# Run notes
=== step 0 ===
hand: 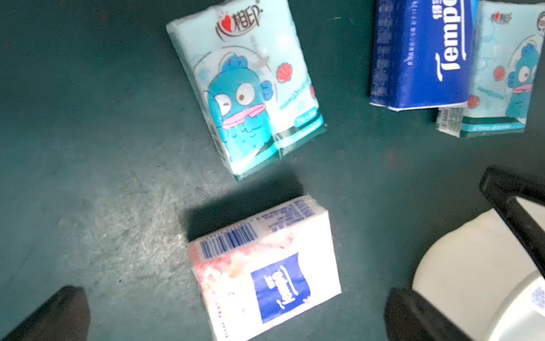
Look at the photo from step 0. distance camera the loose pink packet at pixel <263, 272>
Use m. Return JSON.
{"answer_m": 0.170}
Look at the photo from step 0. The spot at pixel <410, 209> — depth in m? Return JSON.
{"answer_m": 0.239}
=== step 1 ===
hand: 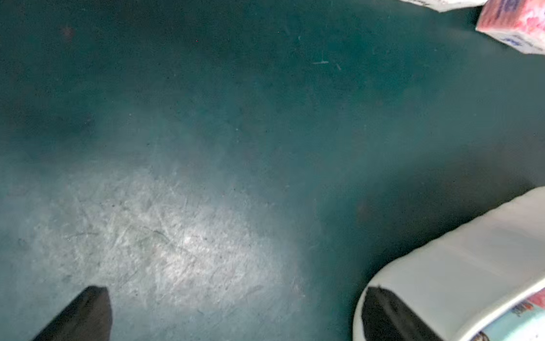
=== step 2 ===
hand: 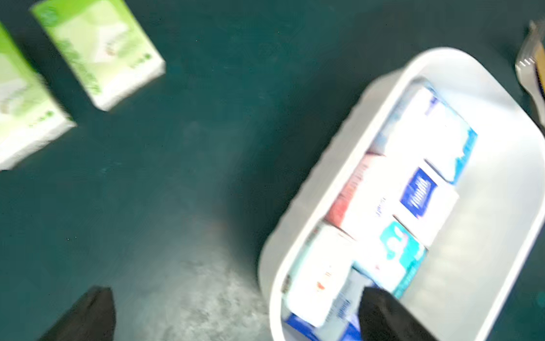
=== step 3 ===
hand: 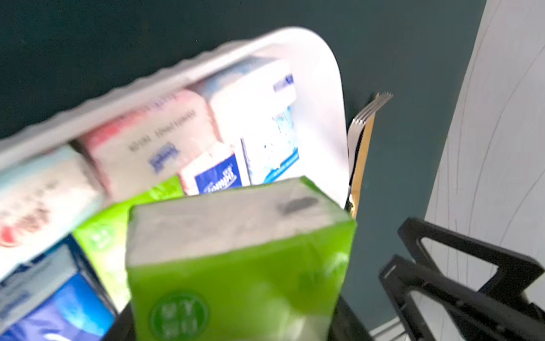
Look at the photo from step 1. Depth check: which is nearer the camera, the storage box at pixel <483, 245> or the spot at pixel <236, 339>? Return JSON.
{"answer": "spot at pixel <236, 339>"}
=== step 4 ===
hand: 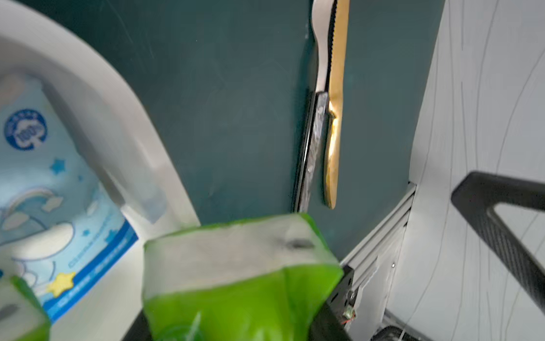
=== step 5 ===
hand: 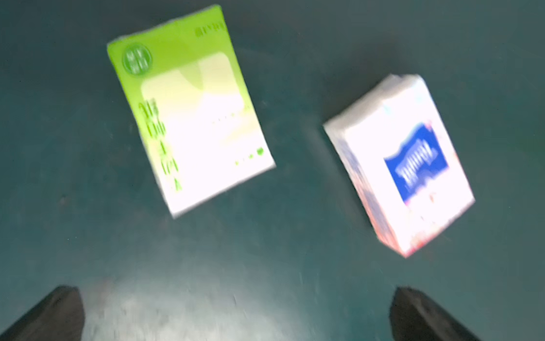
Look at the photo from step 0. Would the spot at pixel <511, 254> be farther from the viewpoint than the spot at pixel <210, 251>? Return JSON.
{"answer": true}
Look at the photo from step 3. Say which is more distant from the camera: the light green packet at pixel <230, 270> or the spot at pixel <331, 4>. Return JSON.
{"answer": "spot at pixel <331, 4>"}
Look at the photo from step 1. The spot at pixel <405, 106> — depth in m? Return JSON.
{"answer_m": 0.201}
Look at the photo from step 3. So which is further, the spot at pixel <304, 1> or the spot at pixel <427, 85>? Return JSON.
{"answer": "spot at pixel <427, 85>"}
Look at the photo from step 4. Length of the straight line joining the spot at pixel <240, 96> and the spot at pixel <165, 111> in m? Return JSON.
{"answer_m": 0.049}
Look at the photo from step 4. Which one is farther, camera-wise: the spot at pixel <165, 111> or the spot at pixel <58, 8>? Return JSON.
{"answer": "spot at pixel <165, 111>"}
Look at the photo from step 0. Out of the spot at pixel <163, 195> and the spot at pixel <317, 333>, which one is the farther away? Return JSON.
{"answer": "spot at pixel <317, 333>"}
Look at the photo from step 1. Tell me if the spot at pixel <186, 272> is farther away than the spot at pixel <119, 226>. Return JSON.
{"answer": true}
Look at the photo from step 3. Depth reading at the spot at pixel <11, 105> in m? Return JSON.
{"answer_m": 0.150}
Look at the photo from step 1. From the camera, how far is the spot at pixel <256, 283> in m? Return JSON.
{"answer_m": 0.193}
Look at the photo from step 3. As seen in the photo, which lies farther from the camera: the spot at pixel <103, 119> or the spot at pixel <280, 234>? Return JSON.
{"answer": "spot at pixel <103, 119>"}
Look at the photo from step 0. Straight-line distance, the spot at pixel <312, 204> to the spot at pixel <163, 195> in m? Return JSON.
{"answer_m": 0.080}
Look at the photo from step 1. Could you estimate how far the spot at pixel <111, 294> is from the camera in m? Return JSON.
{"answer_m": 0.155}
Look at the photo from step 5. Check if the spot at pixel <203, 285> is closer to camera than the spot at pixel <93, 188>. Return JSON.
{"answer": false}
